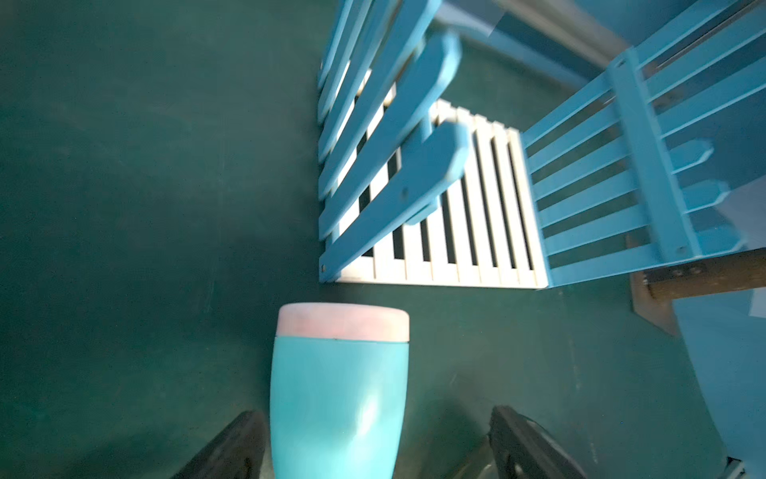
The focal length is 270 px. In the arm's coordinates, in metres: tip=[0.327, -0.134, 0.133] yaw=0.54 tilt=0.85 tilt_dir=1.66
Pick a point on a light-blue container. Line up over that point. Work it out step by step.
Light-blue container: at (341, 346)
Where the gripper would land: (344, 392)
Error right in the picture ≈ -0.002 m
Error up in the picture ≈ 0.020 m
Picture right, in the arm's axes = (cos(yaw), sin(yaw)) = (cos(0.54), sin(0.54)) = (0.858, 0.514)
Picture up, in the arm's axes = (-sin(yaw), cos(yaw)) = (-0.514, 0.858)
Move = error right × picture right + error up × picture up = -0.002 × (0.858, 0.514) + 0.020 × (-0.514, 0.858) = (-0.012, 0.016) m
Target = tip + move = (0.327, -0.134) + (-0.012, 0.016) = (0.315, -0.118) m
Length of the move = √((-0.012)² + 0.016²) = 0.02000 m
Already lined up (within 0.02 m)? 0.02000 ≥ 0.02, so no
